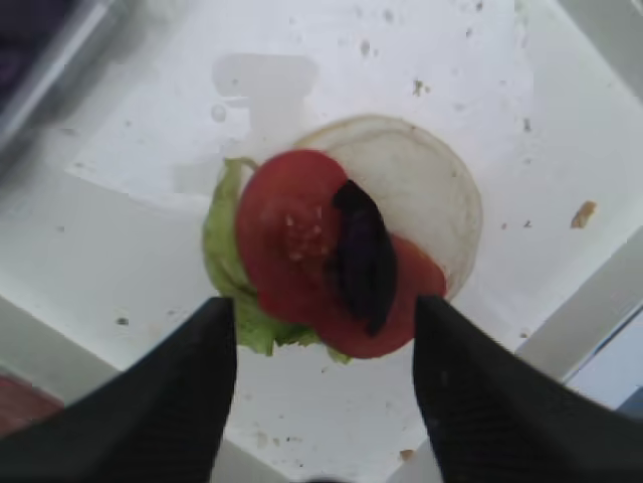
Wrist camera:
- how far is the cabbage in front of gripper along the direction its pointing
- That'd be 5.1 centimeters.
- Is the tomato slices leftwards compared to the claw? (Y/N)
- Y.
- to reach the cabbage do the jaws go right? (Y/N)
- Y.
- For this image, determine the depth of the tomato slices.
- Around 17.7 centimeters.
